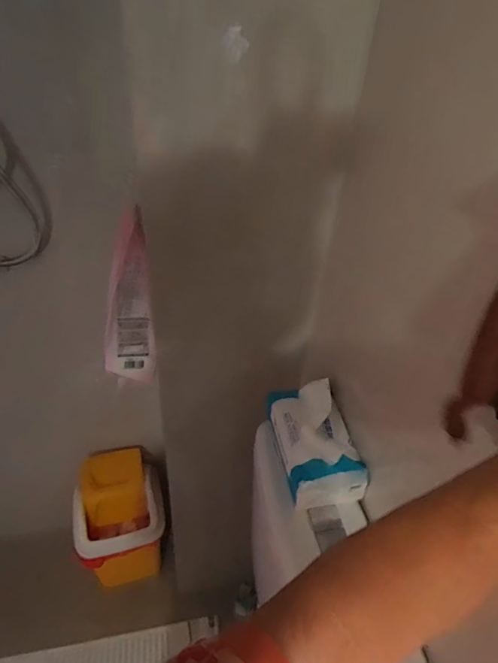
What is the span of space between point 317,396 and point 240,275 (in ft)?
0.967

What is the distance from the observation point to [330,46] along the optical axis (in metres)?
0.442

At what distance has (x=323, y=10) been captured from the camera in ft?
1.385

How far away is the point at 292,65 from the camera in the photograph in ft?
1.486

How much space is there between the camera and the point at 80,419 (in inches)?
61.52

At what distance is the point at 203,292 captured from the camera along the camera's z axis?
0.726 meters

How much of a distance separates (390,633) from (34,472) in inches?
60.10

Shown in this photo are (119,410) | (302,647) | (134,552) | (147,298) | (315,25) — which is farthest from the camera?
(119,410)

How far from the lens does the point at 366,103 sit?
1.564 feet

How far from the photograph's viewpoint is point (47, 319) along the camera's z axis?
1085 millimetres

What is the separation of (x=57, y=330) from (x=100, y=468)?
0.397 metres

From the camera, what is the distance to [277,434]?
0.573 m

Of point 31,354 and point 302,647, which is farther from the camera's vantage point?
point 31,354

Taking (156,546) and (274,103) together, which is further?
(156,546)

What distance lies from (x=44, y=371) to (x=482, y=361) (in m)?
1.265

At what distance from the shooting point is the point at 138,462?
1138mm

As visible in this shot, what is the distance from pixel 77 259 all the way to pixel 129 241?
428 mm

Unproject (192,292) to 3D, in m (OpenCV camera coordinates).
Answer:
(-0.095, -0.066, 0.706)

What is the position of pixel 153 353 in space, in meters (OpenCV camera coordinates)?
(-0.162, 0.038, 0.714)

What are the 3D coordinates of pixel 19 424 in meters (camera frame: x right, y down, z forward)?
(-0.732, 0.296, 1.345)

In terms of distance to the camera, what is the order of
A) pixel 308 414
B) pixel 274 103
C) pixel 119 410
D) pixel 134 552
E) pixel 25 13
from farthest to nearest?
1. pixel 119 410
2. pixel 134 552
3. pixel 25 13
4. pixel 308 414
5. pixel 274 103

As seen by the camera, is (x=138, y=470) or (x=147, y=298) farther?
(x=138, y=470)

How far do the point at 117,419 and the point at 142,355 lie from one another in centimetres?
114.5
